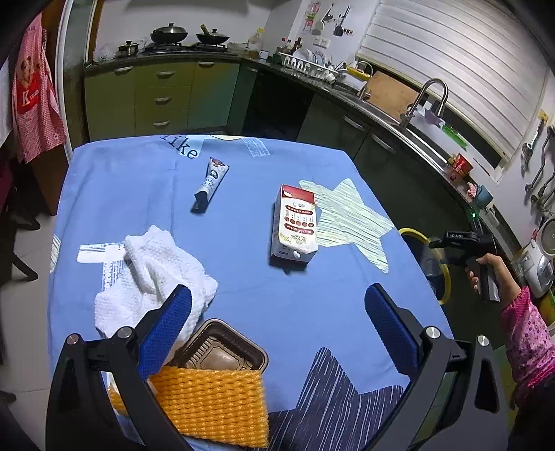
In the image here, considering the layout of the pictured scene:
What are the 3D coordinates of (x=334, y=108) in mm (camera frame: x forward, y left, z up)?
(954, -306, 628)

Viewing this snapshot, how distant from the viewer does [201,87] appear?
1.364m

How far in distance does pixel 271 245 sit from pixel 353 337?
164 millimetres

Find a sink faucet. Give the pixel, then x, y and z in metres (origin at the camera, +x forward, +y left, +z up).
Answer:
(414, 103), at (0.917, -0.839, 0.759)

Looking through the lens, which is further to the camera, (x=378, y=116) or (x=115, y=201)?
(x=378, y=116)

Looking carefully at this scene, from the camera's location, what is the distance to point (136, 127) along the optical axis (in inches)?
50.37

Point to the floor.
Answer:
[20, 295]

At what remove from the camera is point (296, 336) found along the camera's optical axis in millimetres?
216

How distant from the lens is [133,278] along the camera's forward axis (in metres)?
0.198

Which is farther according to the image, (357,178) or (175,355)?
(357,178)

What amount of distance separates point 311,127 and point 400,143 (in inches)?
21.24

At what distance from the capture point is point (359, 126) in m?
0.881

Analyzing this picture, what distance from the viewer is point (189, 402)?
0.359ft

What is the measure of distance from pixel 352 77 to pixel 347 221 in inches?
60.86

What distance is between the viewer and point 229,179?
35.2cm

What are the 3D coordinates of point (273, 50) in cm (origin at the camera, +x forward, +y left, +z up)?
(155.3, 2.4, 175.0)

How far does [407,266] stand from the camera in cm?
34.7

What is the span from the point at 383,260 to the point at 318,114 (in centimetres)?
99.0

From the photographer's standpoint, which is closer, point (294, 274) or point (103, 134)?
point (294, 274)
